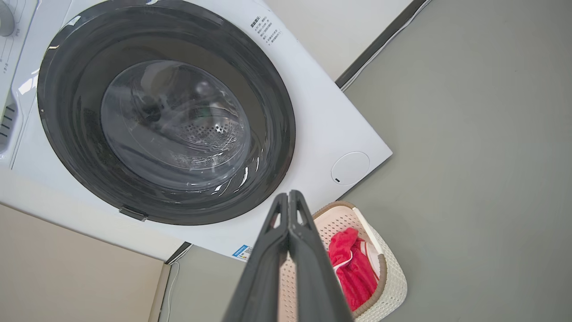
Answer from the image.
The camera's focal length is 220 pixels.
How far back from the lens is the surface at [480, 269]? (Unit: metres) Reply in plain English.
The range from the camera to the surface at [480, 269] is 0.386 m.
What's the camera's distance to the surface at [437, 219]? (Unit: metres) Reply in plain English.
The surface at [437, 219] is at a depth of 0.486 m.
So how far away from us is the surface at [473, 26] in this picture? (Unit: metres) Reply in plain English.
The distance from the camera to the surface at [473, 26] is 0.686 m.
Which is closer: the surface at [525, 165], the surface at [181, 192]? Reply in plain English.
For the surface at [525, 165] versus the surface at [181, 192], closer to the camera is the surface at [525, 165].
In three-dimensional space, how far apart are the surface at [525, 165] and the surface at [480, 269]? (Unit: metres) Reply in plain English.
The direct distance between the surface at [525, 165] and the surface at [480, 269] works out to 0.223 m.
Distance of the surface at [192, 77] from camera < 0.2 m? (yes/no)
no
